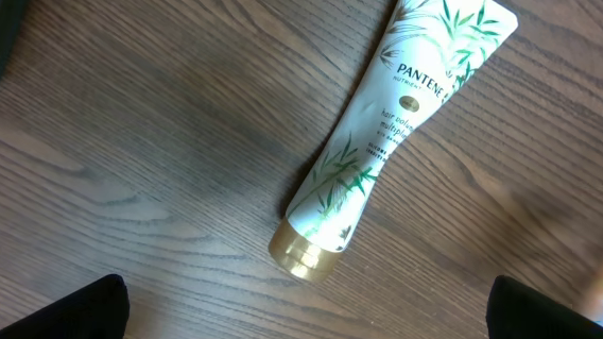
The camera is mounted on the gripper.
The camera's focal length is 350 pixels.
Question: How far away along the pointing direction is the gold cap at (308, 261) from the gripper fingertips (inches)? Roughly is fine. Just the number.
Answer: 4

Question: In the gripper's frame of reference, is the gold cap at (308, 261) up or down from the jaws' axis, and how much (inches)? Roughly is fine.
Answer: down: 3

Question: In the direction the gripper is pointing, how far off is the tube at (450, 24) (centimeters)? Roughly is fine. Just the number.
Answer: 15

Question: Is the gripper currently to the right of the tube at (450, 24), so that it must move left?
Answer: no

